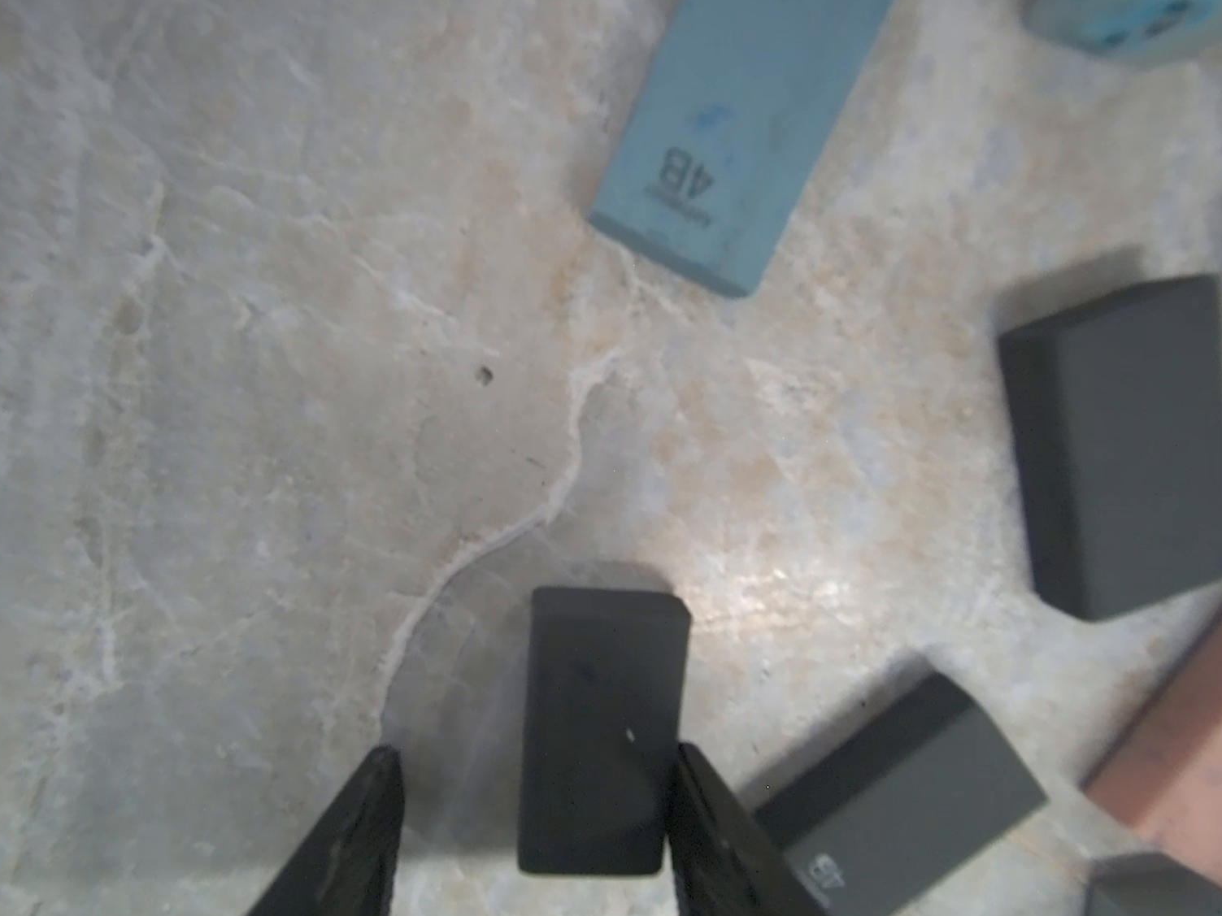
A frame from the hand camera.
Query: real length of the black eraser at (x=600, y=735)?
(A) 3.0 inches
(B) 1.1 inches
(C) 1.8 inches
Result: C
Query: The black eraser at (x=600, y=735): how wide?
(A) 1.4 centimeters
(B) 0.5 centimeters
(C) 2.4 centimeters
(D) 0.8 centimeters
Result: C
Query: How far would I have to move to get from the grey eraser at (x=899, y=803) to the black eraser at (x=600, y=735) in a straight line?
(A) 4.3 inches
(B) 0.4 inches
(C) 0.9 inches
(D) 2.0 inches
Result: D
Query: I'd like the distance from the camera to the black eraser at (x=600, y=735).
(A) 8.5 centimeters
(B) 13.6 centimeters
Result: A
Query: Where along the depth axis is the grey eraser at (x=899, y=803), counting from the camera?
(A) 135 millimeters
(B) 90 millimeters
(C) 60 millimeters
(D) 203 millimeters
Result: B
